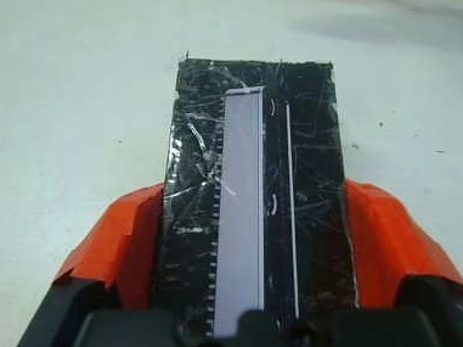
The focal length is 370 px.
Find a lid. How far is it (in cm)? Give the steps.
Pixel: (252, 185)
Edge pixels: (163, 199), (345, 199)
Size in pixels = 345 - 163 = 182 px
Real size ≈ 5.9 cm
Depth = focal length * real size / size in pixels = 370 * 5.9 / 182 = 12.0 cm
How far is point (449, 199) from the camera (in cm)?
16.3
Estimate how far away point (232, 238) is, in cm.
11.2
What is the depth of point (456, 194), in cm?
16.5
